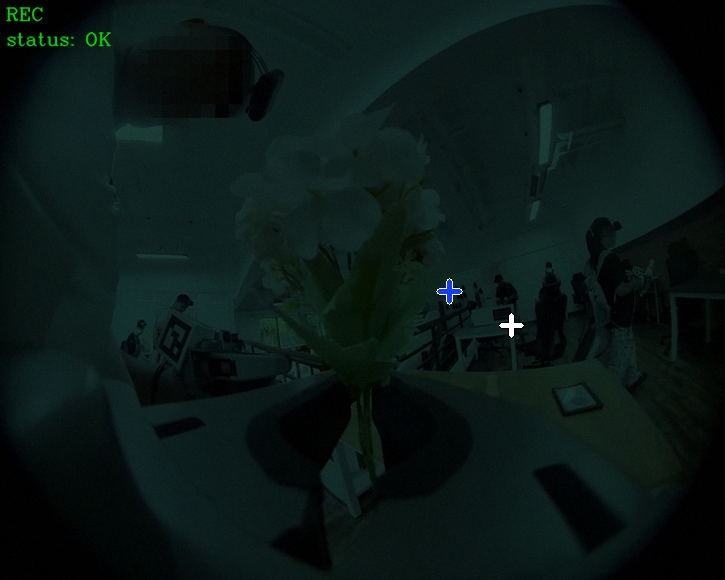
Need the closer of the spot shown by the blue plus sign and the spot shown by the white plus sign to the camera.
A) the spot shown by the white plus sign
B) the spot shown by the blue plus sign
A) the spot shown by the white plus sign
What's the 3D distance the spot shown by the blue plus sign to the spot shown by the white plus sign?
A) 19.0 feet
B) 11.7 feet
A) 19.0 feet
